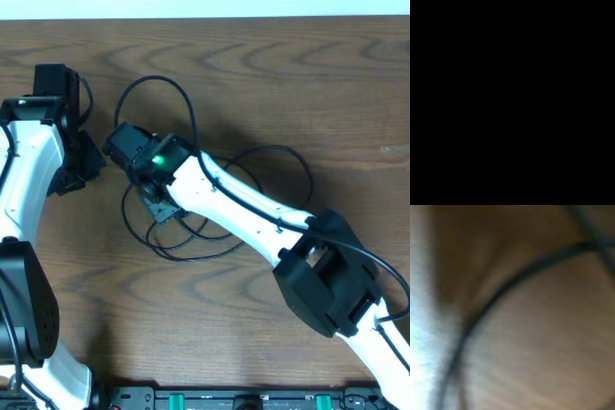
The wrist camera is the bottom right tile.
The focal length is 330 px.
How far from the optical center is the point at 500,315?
0.134 m

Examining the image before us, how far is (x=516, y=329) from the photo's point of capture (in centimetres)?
13.7

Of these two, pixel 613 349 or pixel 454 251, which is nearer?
pixel 454 251

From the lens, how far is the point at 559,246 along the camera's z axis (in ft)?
0.426

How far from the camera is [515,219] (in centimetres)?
12.4

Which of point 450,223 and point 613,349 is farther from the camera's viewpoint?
point 613,349

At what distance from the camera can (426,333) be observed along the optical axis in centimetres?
13.2

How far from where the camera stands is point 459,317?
0.433ft

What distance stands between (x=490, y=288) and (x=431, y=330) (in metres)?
0.029

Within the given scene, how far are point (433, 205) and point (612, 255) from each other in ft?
0.238

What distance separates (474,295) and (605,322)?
5.7 cm

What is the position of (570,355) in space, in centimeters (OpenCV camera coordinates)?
(2.5, 2.0, 14.5)

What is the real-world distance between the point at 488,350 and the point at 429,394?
0.099 ft

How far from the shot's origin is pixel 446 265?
125 mm

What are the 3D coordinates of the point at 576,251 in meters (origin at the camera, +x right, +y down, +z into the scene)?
(0.025, -0.022, 0.131)

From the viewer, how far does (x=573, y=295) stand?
13.7 centimetres

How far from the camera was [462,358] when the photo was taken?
0.137 metres

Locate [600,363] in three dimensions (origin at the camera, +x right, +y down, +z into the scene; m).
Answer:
(0.038, 0.024, 0.148)
